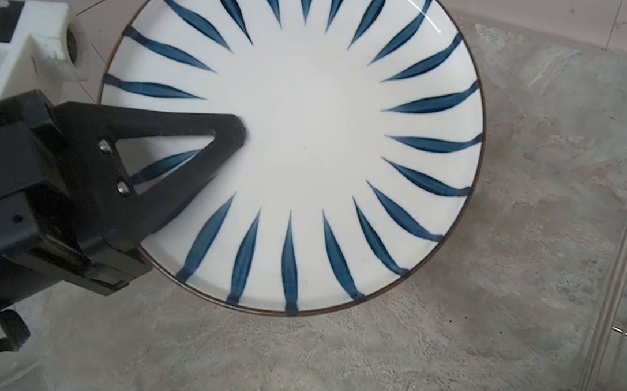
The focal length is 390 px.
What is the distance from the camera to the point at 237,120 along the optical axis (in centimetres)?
21.4

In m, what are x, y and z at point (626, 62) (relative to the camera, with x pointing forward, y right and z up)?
(0.421, 0.375, 0.149)

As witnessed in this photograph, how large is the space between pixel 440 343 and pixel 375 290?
0.15 meters

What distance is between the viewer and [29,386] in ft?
1.29

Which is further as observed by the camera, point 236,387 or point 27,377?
point 27,377

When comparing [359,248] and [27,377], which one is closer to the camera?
[359,248]

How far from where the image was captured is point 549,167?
367mm

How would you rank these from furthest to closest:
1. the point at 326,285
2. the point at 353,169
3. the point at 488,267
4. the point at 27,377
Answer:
the point at 27,377, the point at 488,267, the point at 353,169, the point at 326,285

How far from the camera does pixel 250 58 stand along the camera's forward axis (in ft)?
0.75

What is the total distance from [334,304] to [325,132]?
0.09m

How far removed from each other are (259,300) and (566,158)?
34.4 cm

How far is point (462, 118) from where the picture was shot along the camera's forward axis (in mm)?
205

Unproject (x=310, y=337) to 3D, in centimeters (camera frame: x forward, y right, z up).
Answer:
(33.5, 0.0, -11.4)

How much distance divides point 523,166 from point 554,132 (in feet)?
0.19

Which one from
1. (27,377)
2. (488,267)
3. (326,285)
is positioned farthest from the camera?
(27,377)

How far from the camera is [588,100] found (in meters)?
0.40

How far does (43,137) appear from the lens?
0.572ft

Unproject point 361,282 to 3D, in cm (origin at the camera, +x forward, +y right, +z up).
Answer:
(19.1, 2.5, -4.1)

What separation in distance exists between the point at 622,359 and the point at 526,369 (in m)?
0.07

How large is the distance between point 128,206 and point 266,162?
68mm

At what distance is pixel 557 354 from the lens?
0.27 m

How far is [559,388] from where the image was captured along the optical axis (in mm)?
258

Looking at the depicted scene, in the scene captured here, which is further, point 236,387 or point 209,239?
point 236,387
